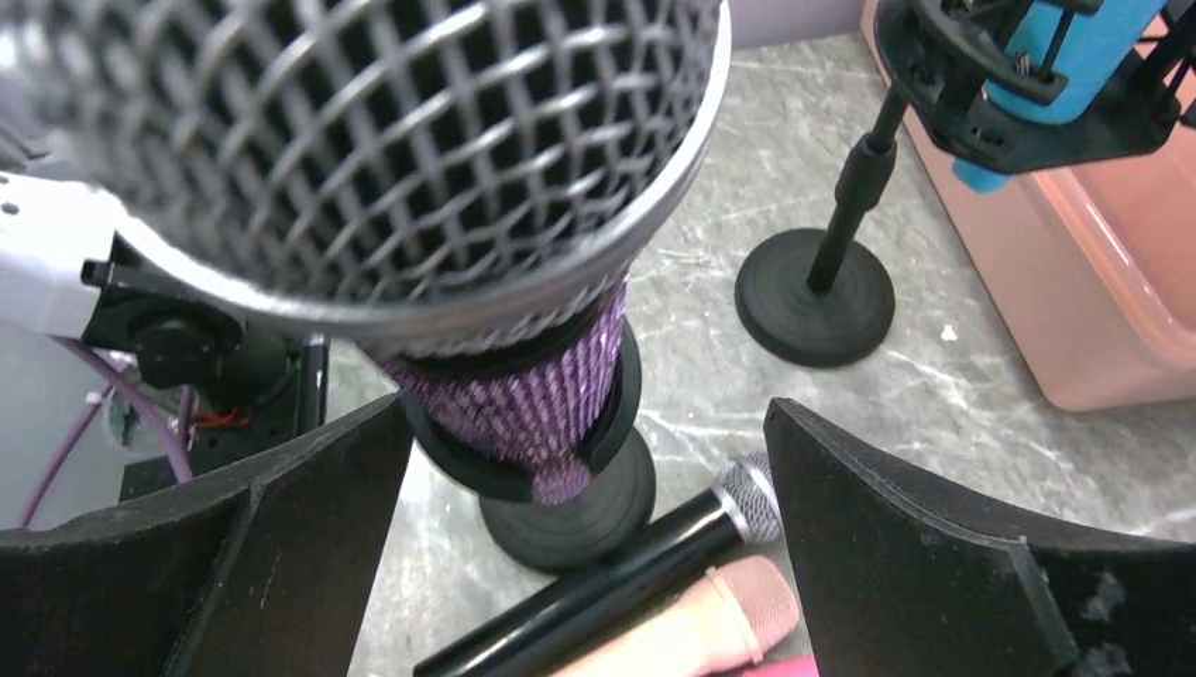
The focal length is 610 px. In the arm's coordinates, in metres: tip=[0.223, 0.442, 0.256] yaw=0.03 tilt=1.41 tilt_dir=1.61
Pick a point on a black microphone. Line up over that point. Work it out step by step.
Black microphone: at (728, 518)
Spot straight below the gripper: (621, 569)
Gap right in the picture ~ 0.060 m
Gap up in the picture ~ 0.025 m
Picture right, in the arm's axes = (cos(yaw), sin(yaw)) = (cos(0.03), sin(0.03)) = (1.000, 0.030)
Picture up, in the arm's axes = (-sin(yaw), cos(yaw)) = (-0.030, 1.000)
Move = gap right * picture right + gap up * picture up = 0.060 * (1.000, 0.030) + 0.025 * (-0.030, 1.000) = (0.059, 0.027) m
Target = tip + move = (0.223, 0.442) + (0.059, 0.027) = (0.282, 0.469) m
Distance to move = sqrt(0.059**2 + 0.027**2) = 0.065 m
Lined up to begin with (within 0.02 m)? 0.065 >= 0.02, so no
